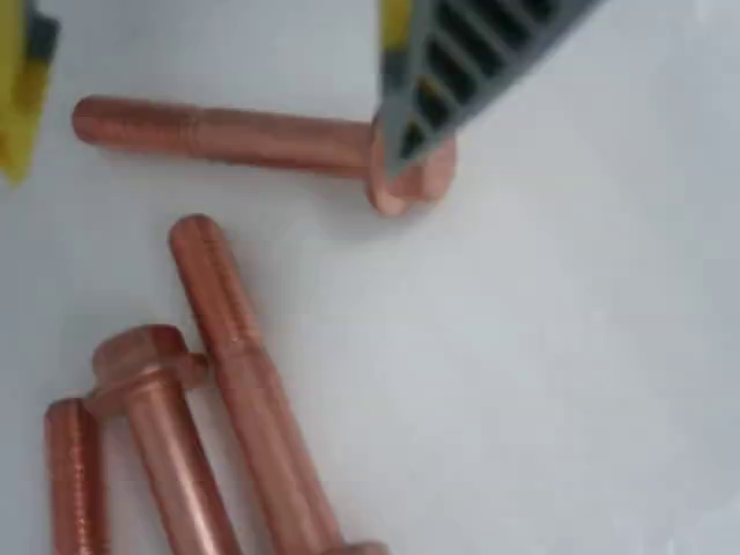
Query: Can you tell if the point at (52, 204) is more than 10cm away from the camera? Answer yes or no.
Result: Yes.
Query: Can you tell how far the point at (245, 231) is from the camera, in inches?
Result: 6.0in.
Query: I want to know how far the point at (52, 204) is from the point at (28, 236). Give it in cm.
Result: 1.2cm.
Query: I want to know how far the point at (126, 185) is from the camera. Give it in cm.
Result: 15.8cm.
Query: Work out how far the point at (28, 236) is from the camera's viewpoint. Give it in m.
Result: 0.159m.
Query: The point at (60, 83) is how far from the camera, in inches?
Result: 6.4in.
